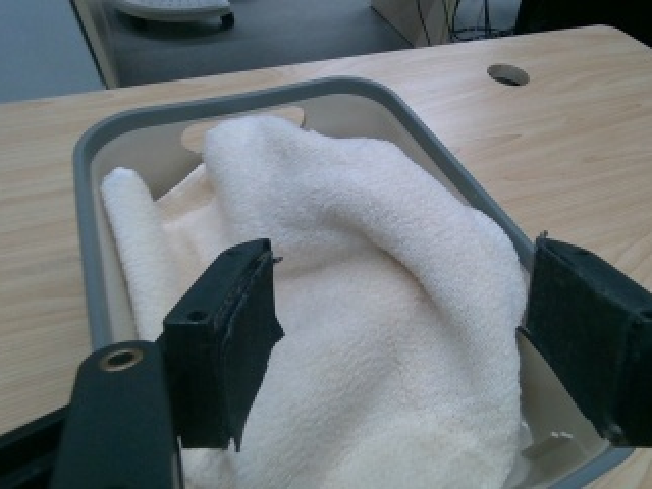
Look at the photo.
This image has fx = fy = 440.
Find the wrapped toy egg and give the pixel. no wrapped toy egg in this image
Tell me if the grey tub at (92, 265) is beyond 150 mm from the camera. yep
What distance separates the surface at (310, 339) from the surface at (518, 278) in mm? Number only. 104
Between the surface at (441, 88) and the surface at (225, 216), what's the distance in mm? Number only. 327
